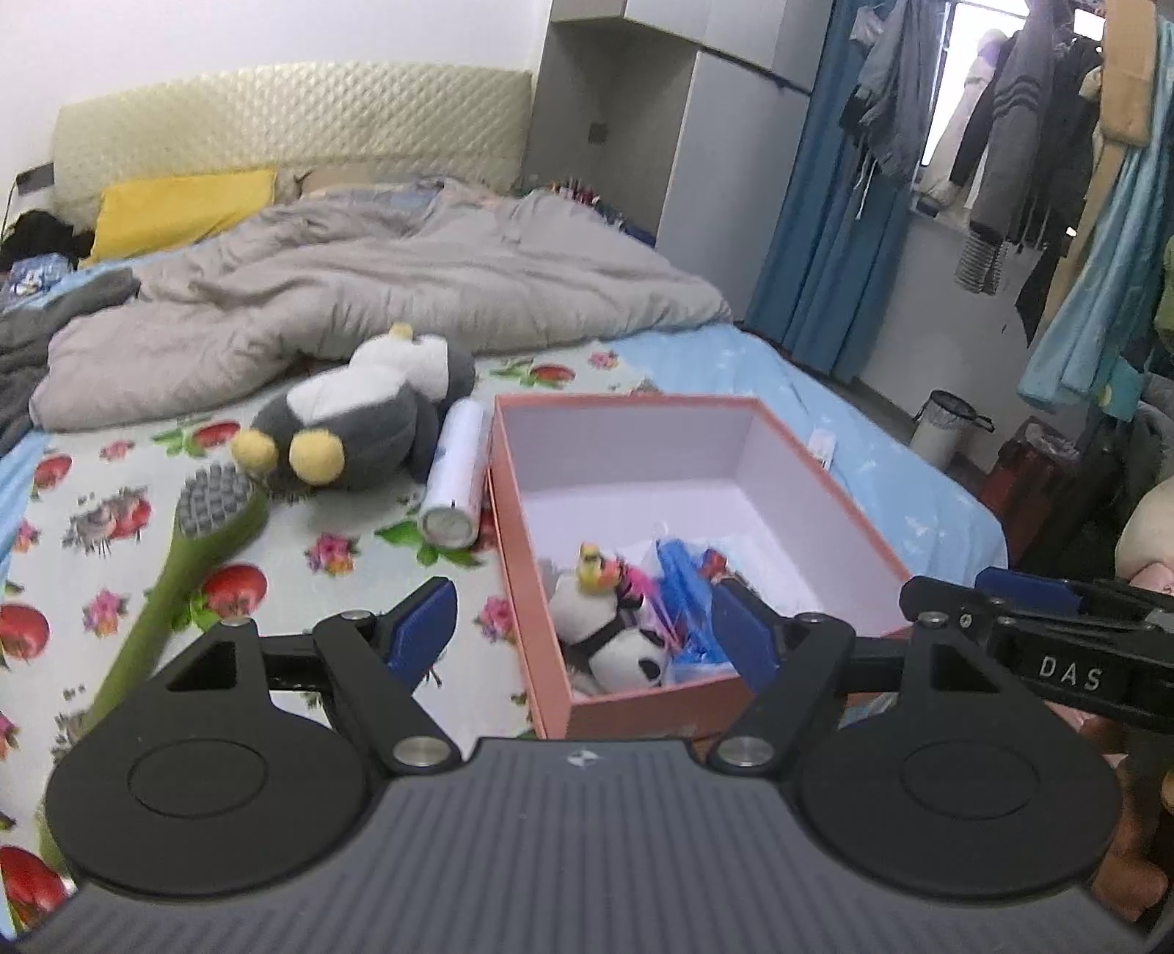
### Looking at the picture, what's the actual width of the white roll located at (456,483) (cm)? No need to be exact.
5

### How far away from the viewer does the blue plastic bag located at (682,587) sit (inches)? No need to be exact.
16

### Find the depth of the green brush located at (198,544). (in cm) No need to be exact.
41

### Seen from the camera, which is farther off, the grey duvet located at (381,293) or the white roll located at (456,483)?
grey duvet

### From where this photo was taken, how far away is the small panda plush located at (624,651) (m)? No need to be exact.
0.38

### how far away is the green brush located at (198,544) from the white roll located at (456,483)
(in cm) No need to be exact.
26

